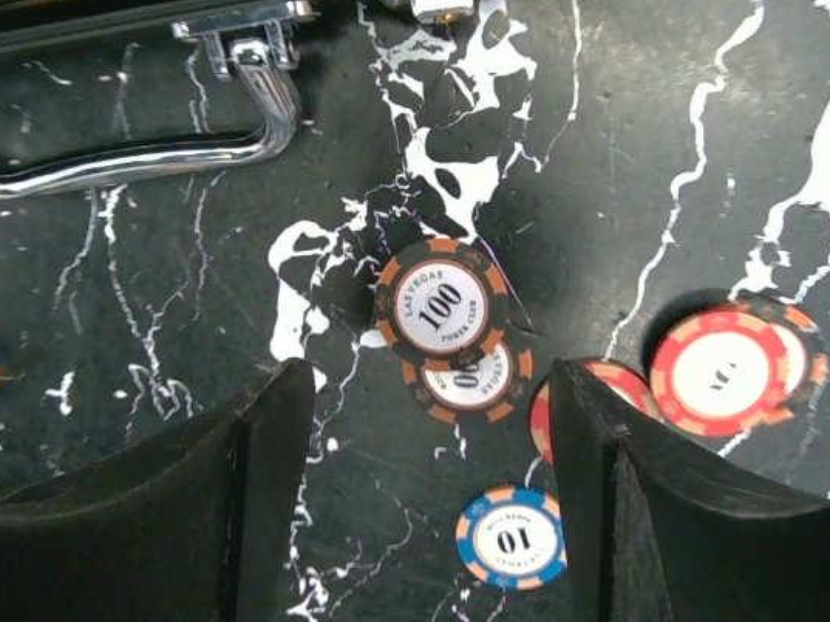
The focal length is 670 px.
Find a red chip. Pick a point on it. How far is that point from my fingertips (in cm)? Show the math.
Where the fingertips would meet: pixel (426, 374), depth ≈ 14.9 cm
Red chip: pixel (722, 369), depth ≈ 19.3 cm
Ahead = object depth − fingertip depth = 19.3 − 14.9 = 4.4 cm
Right of the fingertips ≈ 8.3 cm
Down from the fingertips ≈ 0.4 cm
Straight-line distance = √(ahead² + right² + down²) = √(4.4² + 8.3² + 0.4²) = 9.4 cm
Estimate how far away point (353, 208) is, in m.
0.196
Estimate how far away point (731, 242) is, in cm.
19.2
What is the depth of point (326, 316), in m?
0.207
